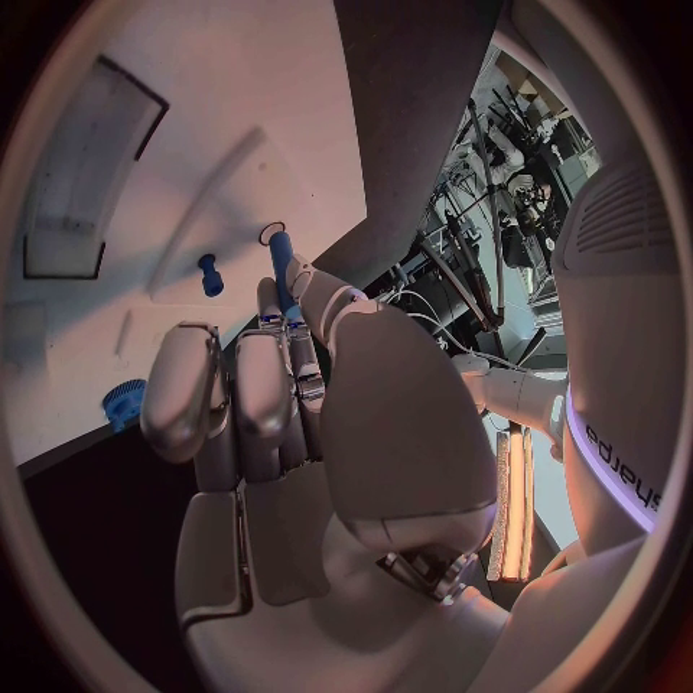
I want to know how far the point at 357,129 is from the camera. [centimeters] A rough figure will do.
10
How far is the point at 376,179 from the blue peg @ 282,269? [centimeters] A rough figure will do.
12
